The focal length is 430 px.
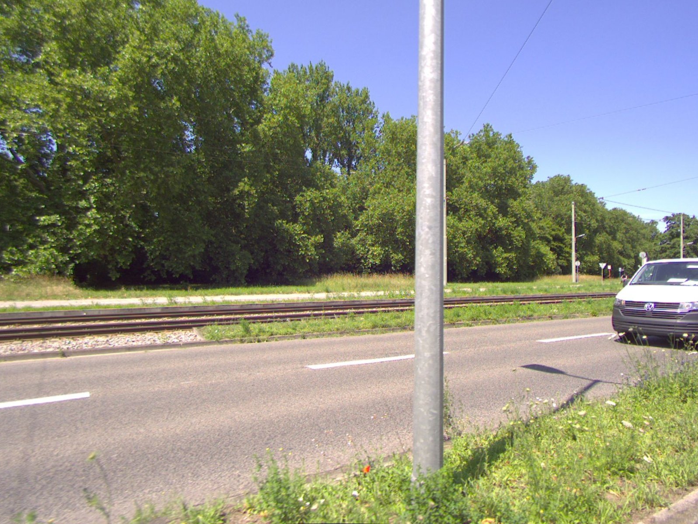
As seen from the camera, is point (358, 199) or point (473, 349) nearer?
point (473, 349)

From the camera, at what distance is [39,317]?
11689mm

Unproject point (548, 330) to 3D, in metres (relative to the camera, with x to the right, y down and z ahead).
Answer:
(5.11, 1.69, 11.13)

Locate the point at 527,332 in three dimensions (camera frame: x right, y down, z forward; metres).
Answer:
(4.45, 1.70, 10.79)

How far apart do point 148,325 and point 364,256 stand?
142ft

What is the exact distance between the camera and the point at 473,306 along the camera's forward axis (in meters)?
14.2

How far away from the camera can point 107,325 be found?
9.94 metres

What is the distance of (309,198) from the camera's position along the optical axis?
1436 inches

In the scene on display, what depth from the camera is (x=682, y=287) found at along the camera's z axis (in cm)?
965

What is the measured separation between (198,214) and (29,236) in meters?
9.27

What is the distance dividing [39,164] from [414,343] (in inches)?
1385

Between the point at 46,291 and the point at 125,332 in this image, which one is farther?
the point at 46,291

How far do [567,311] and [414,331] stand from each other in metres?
8.63

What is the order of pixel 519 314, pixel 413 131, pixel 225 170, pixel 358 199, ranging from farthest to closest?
pixel 358 199 > pixel 225 170 > pixel 519 314 > pixel 413 131

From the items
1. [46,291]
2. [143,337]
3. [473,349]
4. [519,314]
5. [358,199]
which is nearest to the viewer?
[473,349]

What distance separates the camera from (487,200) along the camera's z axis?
5864cm

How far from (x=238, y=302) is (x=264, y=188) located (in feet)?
92.4

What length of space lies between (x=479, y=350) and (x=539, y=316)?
27.1ft

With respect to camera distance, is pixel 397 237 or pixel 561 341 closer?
pixel 561 341

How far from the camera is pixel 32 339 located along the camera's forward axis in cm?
861

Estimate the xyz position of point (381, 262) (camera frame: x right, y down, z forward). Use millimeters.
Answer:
(3976, 3, 53568)

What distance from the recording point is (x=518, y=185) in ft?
208

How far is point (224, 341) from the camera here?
9.57m
